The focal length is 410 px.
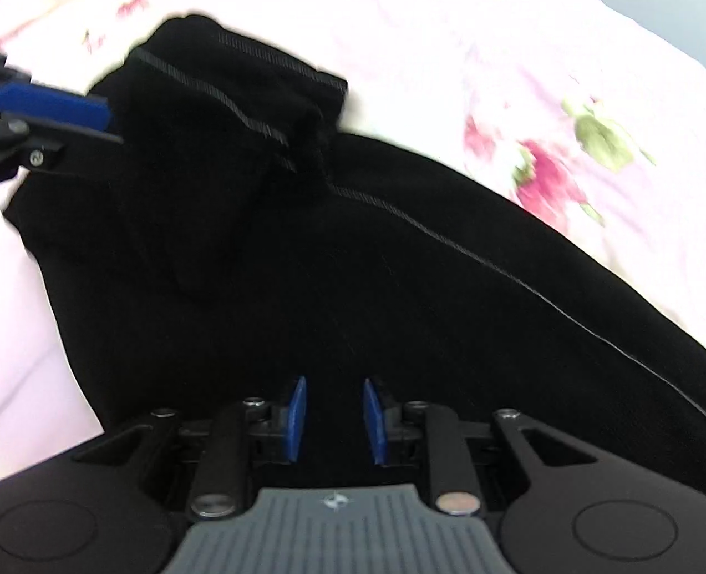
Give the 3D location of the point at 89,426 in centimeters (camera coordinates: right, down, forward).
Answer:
(-16.6, 8.9, 21.4)

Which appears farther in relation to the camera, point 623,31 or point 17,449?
point 623,31

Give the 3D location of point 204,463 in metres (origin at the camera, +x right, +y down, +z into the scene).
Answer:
(-0.027, 0.032, 0.068)

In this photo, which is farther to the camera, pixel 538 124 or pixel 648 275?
pixel 538 124

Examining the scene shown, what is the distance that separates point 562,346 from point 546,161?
154 millimetres

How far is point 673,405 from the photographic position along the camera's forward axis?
7.17 inches

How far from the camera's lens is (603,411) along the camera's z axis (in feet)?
0.614

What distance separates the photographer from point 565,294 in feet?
0.691

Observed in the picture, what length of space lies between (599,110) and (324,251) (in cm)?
28.3

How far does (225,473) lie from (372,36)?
1.267ft

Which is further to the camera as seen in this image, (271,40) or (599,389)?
(271,40)

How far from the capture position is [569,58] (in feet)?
1.073

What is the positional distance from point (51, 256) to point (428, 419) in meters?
0.290

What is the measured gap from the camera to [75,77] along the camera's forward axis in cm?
35.3

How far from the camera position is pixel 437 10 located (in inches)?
13.99

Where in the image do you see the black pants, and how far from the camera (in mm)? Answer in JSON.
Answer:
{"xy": [398, 257], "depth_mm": 223}

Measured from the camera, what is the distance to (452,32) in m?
0.340

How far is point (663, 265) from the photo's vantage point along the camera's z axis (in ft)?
0.811
